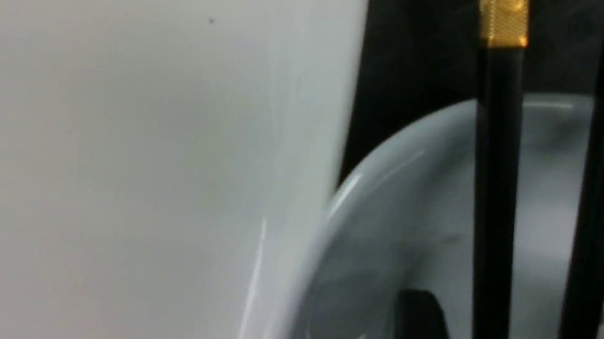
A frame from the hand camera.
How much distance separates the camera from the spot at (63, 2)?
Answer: That's 0.136 metres.
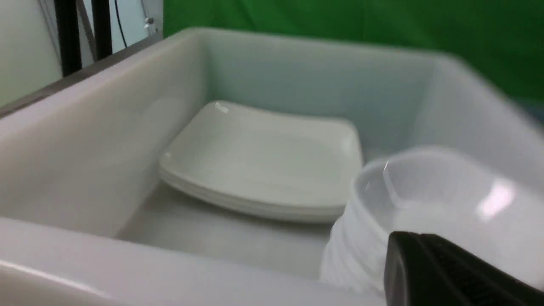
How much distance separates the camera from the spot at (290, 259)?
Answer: That's 0.374 metres.
